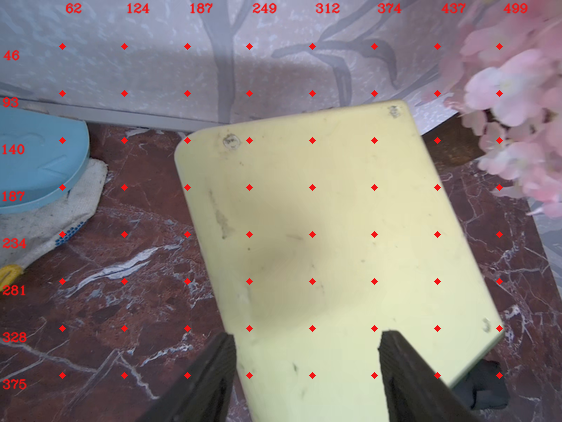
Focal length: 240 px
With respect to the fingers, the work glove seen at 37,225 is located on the left.
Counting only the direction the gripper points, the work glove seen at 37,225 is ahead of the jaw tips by 6.8 inches.
